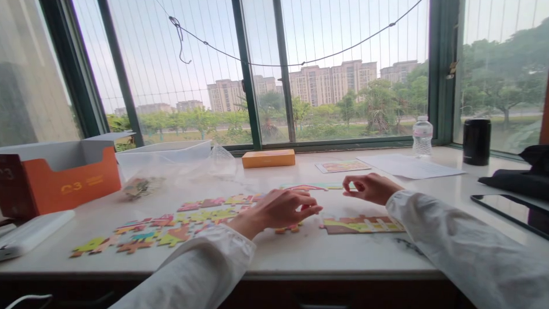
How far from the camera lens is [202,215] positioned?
0.464 metres

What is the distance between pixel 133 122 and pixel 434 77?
5.516ft

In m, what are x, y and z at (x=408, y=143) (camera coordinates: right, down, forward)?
(0.711, -0.078, 0.950)

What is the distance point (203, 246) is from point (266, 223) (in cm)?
10.6

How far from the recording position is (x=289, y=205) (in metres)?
0.364

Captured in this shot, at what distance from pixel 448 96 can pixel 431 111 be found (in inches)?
4.33

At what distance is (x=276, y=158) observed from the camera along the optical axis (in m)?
0.806

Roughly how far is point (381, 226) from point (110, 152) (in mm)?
809

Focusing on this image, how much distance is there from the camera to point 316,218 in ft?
1.345

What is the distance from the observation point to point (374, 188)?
390 mm

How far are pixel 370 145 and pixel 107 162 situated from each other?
1.147 m

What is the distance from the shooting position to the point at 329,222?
0.390 metres

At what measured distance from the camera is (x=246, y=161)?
80.4cm

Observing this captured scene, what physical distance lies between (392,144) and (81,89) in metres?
1.730

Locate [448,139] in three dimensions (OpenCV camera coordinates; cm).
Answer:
(90.3, -10.3, 91.7)

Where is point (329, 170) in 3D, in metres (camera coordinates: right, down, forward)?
(0.202, 0.074, 0.689)

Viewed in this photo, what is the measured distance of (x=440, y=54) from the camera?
0.770m

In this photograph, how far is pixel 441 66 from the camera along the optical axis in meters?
0.791
